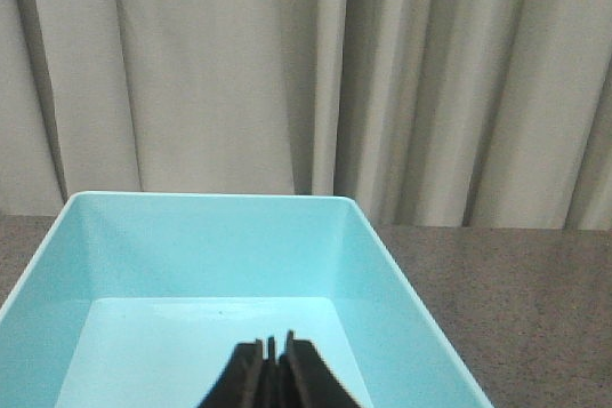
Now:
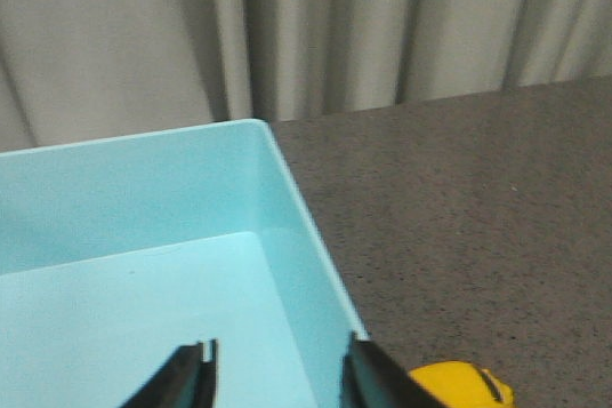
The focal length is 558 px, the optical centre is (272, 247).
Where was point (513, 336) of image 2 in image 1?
out of view
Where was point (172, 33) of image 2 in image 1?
[281, 134]
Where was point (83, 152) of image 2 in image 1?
[203, 201]
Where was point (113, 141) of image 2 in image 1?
[229, 196]
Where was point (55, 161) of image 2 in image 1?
[178, 205]
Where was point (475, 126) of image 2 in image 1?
[538, 253]
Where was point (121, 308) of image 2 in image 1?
[205, 340]
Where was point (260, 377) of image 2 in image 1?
out of view
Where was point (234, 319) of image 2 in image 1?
hidden
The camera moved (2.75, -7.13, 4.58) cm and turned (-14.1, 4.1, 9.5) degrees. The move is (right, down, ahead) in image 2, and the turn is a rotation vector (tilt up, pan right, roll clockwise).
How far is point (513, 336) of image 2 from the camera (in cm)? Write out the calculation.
Same point in image 1: out of view, so can't triangulate
Depth ≈ 38.2 cm
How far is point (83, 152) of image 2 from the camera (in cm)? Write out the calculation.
Same point in image 1: (203, 201)
Lens distortion: small
Without the rotation = (203, 201) rotated by (14.1, -4.1, -9.5) degrees = (138, 73)
Parallax in y = 73 − 152 = -79 px
Pixels from centre = 73 − 247 = -174 px
Depth = (focal length × move down − pixels from centre × move ahead) / parallax = (558 × (-7.13) − (-174) × 4.58) / (-79) = (-3978.54 − (-796.92)) / (-79) = -3181.62 / (-79) = 40.3 cm
